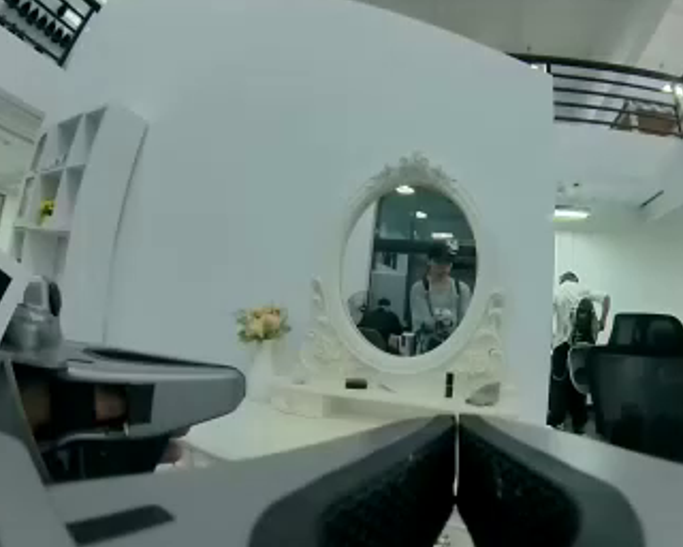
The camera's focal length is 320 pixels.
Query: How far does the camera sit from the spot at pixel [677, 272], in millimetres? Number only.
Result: 2389
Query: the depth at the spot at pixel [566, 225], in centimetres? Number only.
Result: 295.0
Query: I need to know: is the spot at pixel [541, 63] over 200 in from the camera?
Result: No
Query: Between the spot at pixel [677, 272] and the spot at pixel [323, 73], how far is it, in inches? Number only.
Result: 163.8
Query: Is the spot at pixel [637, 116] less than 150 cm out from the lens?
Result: No
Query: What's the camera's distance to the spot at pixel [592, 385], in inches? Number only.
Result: 37.5
